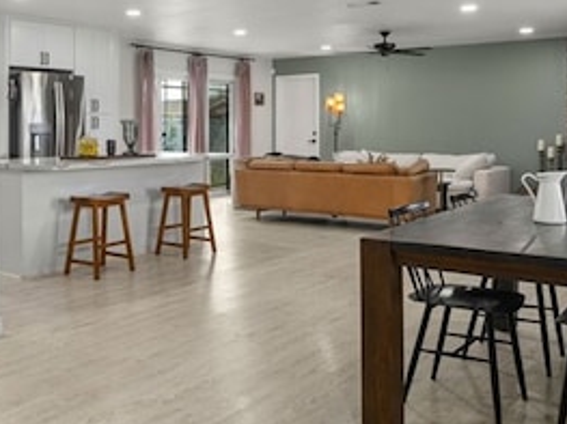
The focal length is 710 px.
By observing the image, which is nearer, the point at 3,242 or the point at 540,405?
the point at 540,405

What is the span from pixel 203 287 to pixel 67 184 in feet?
5.19

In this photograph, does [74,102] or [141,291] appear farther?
[74,102]

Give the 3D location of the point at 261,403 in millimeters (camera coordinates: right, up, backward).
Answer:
(-116, -867, -3392)

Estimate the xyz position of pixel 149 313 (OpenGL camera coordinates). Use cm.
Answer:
(-92, -68, -482)

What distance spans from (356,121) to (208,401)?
10078 millimetres

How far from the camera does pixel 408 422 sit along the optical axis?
3.28 meters

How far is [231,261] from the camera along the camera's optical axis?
264 inches

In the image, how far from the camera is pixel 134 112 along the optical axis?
10.4m

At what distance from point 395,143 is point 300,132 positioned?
1844 mm

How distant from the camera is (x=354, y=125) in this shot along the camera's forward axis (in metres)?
13.0

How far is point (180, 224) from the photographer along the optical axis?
7.14 meters

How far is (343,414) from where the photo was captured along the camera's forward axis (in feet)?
10.9

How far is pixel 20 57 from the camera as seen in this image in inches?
312

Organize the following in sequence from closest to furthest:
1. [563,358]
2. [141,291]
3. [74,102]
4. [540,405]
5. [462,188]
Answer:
[540,405] < [563,358] < [141,291] < [74,102] < [462,188]

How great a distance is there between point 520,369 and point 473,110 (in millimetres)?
8898

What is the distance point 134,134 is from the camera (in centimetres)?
912

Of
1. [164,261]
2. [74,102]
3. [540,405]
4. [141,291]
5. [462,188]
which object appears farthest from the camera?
[462,188]

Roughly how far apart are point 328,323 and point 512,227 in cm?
163

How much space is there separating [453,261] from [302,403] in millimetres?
1031

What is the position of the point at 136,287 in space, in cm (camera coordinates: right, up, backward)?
(-116, -58, -554)

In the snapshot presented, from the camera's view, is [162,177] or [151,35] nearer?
[162,177]

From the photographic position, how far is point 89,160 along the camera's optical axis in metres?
7.11
